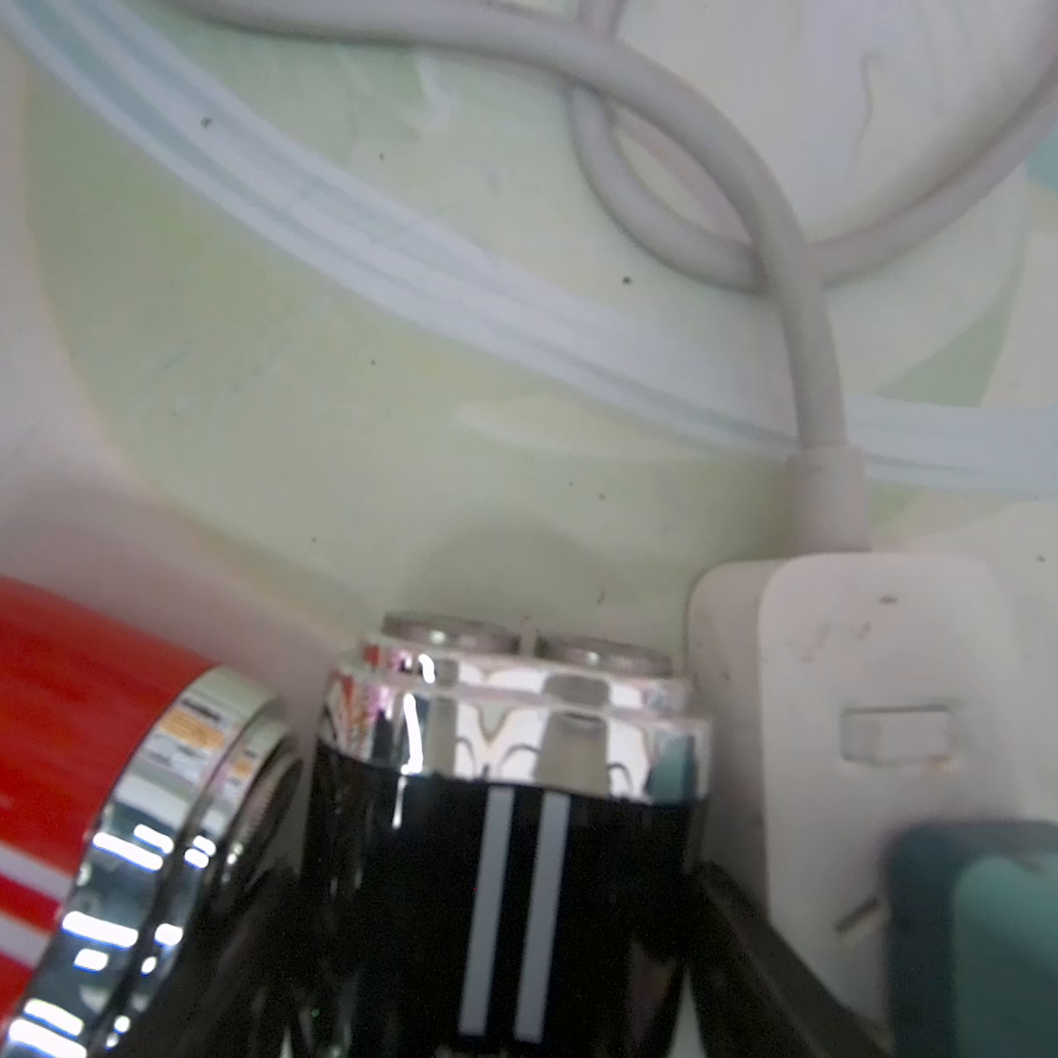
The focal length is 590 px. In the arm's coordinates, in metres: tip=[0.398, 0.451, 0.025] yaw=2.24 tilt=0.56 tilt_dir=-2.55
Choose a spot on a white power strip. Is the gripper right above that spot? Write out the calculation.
White power strip: at (850, 655)
Spot straight below the gripper: (494, 892)
Gap right in the image ≈ 0.049 m
Gap up in the image ≈ 0.036 m
Image right, in the arm's axes = (cos(yaw), sin(yaw)) = (cos(2.24), sin(2.24)) = (-0.620, 0.784)
Image up, in the arm's axes = (-sin(yaw), cos(yaw)) = (-0.784, -0.620)
Move = gap right × image right + gap up × image up = 0.049 × (-0.620, 0.784) + 0.036 × (-0.784, -0.620) = (-0.059, 0.016) m
Target = tip + move = (0.398, 0.451) + (-0.059, 0.016) = (0.339, 0.467) m
Length of the move = √((-0.059)² + 0.016²) = 0.061 m
Lined up (within 0.02 m)? 0.061 ≥ 0.02, so no
